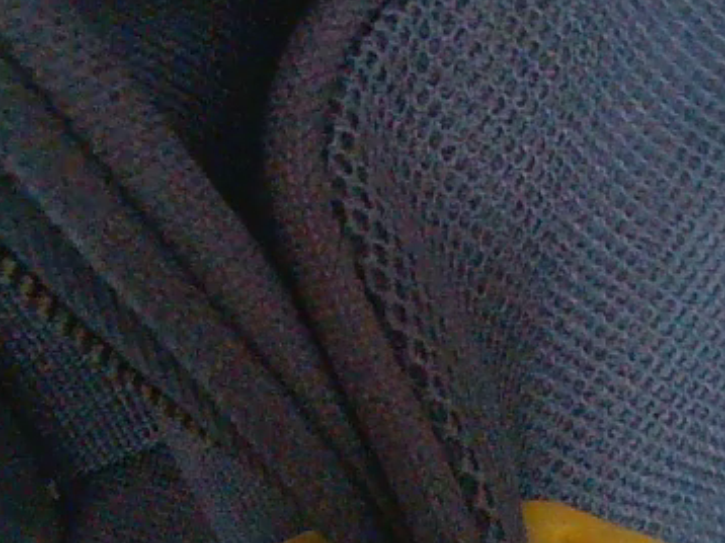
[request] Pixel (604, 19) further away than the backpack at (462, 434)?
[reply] yes
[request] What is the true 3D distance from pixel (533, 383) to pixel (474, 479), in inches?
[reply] 1.2 in
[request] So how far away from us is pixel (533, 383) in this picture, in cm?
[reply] 10.0 cm
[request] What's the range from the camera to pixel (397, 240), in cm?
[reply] 7.8 cm
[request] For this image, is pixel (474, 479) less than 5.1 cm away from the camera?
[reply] no
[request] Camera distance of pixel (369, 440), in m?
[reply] 0.074 m
